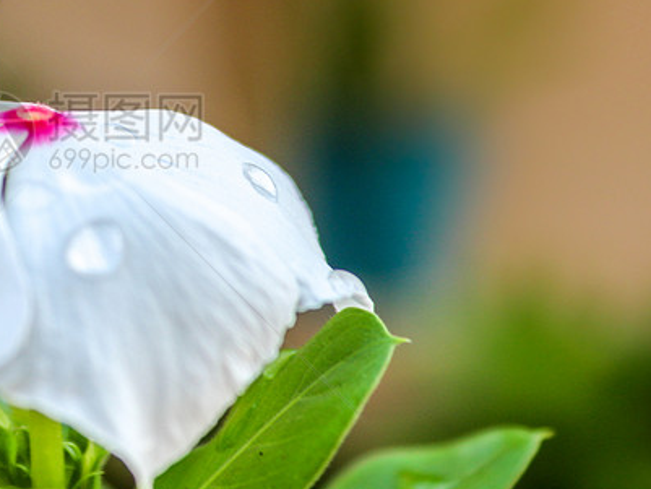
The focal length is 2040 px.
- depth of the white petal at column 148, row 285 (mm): 119
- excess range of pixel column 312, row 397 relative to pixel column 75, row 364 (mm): 30
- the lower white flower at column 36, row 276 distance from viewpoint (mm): 119
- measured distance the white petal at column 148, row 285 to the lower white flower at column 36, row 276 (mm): 7
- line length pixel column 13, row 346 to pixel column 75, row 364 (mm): 4
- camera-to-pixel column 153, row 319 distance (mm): 118
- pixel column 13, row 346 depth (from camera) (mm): 116
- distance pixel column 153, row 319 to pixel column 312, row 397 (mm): 31
